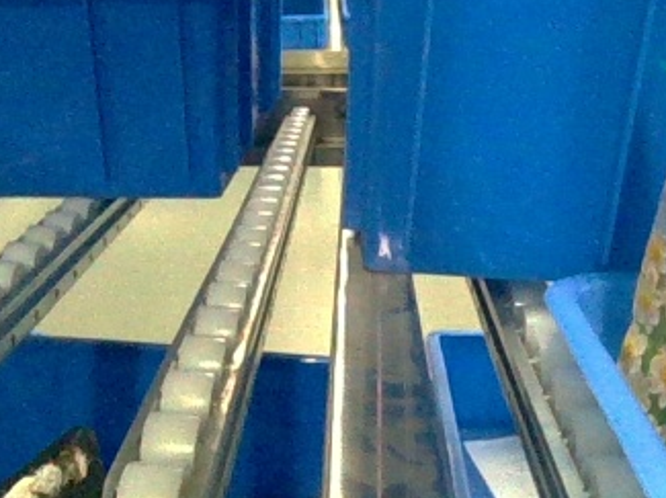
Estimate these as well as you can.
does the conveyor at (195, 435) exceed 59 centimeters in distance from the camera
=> No.
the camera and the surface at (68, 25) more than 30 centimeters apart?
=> Yes.
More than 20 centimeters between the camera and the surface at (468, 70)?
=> Yes.
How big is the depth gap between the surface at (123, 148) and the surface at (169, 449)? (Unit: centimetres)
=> About 31.0 centimeters.
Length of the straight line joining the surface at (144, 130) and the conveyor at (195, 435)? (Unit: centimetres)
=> About 35.3 centimeters.
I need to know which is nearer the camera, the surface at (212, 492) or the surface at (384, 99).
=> The surface at (212, 492).
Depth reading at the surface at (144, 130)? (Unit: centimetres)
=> About 63.6 centimeters.
